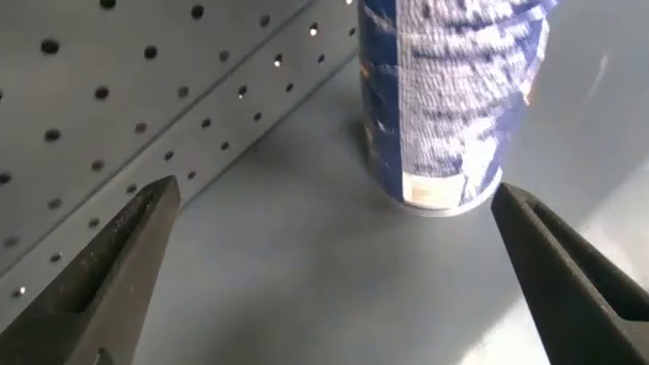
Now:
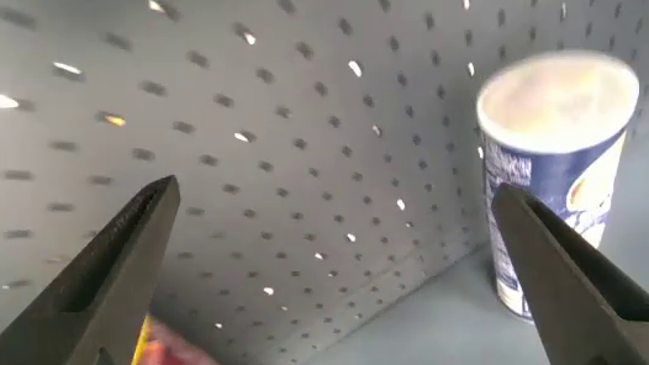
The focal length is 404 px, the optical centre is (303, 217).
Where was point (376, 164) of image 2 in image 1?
out of view
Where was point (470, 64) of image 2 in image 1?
out of view
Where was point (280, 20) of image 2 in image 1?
out of view
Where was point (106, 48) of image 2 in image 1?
out of view
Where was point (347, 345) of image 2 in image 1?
hidden
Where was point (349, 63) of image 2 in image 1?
out of view
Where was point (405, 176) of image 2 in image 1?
out of view
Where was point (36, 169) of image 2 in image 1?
out of view
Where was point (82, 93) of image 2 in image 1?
out of view
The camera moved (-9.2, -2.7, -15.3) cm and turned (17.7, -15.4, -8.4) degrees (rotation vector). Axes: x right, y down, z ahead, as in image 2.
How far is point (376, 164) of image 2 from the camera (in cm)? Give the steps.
Match in image 1: out of view, so can't triangulate
Depth ≈ 27.6 cm
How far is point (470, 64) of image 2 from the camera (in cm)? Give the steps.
Match in image 1: out of view, so can't triangulate
Depth ≈ 26.0 cm
